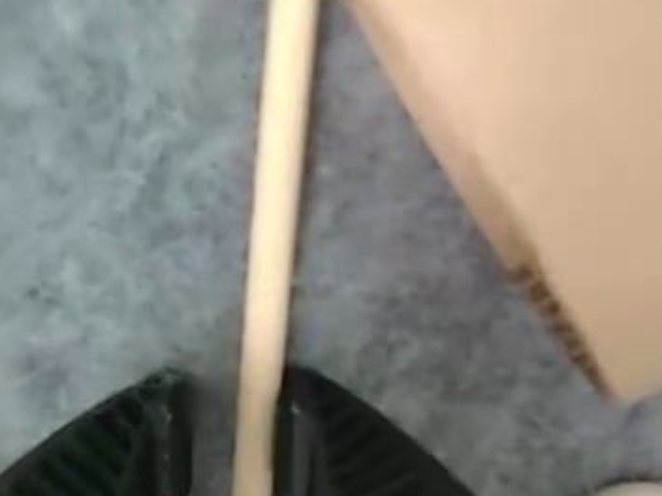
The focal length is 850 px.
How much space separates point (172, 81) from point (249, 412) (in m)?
0.05

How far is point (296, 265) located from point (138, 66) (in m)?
0.03

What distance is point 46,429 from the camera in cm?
11.3

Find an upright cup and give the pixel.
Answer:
(614, 76)

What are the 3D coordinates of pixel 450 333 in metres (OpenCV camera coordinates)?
(0.017, 0.012, 0.124)

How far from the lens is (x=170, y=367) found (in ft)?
0.38

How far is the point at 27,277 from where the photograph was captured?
0.344 ft

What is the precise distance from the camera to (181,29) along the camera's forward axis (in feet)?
0.32

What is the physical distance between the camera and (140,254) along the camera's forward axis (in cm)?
10.8

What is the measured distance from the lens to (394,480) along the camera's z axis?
3.99 inches

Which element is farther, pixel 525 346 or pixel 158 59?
pixel 525 346

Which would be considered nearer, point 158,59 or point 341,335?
point 158,59

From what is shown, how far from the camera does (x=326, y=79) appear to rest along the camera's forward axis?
0.346 feet

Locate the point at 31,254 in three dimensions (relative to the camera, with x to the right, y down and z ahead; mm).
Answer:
(-38, 1, 104)

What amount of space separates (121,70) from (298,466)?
0.178 ft

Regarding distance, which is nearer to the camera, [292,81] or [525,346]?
[292,81]

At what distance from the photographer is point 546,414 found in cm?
13.4

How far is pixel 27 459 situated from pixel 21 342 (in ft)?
0.06
